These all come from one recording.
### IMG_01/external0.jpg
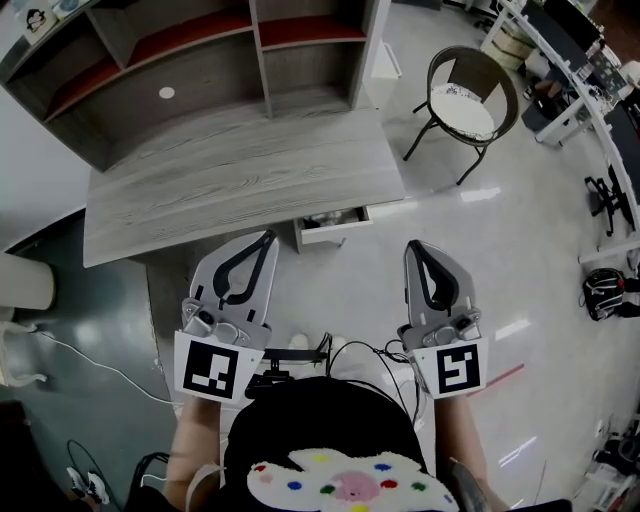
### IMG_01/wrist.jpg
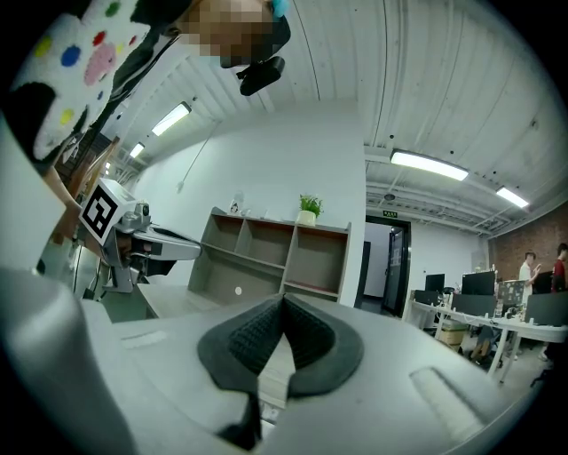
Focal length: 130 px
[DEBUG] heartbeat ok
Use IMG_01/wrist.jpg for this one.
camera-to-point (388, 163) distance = 1.67 meters.
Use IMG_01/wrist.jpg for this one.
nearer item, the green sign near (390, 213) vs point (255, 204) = Point (255, 204).
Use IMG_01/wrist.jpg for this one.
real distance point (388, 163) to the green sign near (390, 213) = 1.12 meters.
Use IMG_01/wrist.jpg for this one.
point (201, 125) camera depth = 1.88 meters.
